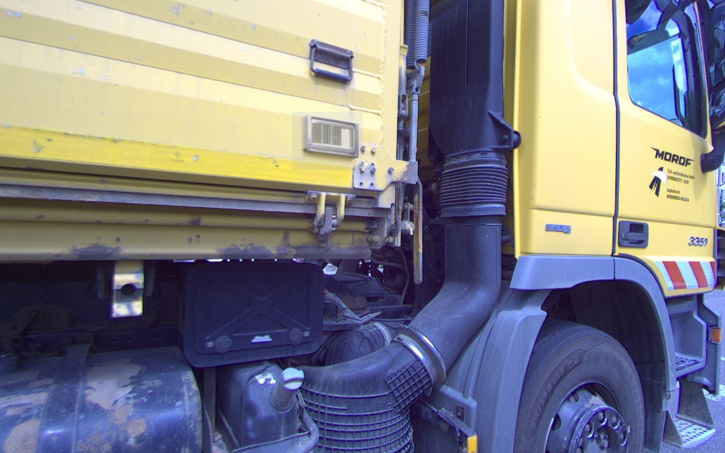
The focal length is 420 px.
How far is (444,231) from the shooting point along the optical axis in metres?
1.85

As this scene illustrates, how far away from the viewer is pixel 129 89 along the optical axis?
1.18 meters

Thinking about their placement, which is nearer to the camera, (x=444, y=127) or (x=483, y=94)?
(x=483, y=94)

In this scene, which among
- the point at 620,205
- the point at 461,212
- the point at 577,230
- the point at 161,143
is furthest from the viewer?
the point at 620,205

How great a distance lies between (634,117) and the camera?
194 cm

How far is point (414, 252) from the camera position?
229 centimetres

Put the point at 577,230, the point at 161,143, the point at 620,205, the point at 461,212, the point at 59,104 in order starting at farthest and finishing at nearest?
the point at 620,205, the point at 461,212, the point at 577,230, the point at 161,143, the point at 59,104

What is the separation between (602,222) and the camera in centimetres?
175

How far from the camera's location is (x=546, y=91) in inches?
56.5

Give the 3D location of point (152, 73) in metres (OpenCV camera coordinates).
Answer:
(-0.61, -0.42, 1.22)

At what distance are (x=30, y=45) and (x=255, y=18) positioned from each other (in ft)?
1.82

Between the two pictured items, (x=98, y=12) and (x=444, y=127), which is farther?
(x=444, y=127)

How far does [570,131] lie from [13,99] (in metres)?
1.74

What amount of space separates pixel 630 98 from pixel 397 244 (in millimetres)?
1383

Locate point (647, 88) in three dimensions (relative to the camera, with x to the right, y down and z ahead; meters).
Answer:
(1.33, -0.62, 1.93)

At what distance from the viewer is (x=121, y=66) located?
117cm

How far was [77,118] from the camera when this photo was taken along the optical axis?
3.64 ft

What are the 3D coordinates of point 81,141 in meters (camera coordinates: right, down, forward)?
(-0.74, -0.21, 1.11)

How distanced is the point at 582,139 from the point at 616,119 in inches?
15.7

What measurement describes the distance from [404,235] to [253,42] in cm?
151

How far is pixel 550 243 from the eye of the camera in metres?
1.56

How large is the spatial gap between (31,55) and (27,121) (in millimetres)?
155

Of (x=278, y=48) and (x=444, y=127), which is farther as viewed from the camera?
(x=444, y=127)
